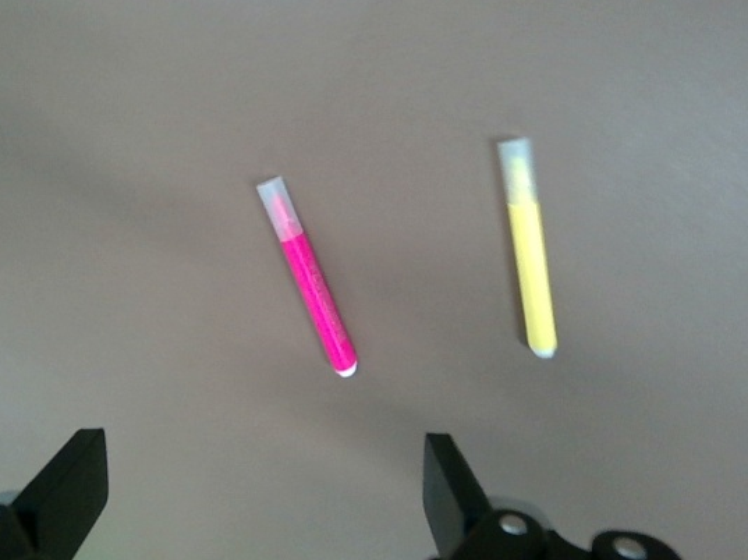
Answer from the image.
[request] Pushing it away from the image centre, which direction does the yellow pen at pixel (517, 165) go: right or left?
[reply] right
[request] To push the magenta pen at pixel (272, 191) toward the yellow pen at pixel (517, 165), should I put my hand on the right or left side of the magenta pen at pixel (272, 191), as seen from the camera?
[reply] left
